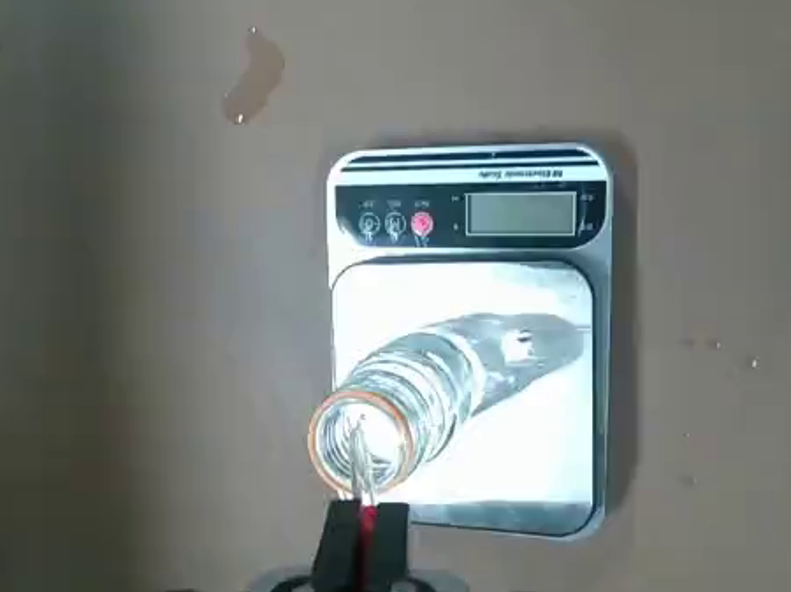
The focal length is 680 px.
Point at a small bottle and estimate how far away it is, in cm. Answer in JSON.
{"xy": [398, 408], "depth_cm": 25.7}
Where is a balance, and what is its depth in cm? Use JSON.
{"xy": [440, 232], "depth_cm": 35.4}
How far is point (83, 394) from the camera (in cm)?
45.7
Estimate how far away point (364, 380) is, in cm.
26.7
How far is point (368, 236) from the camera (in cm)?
36.4
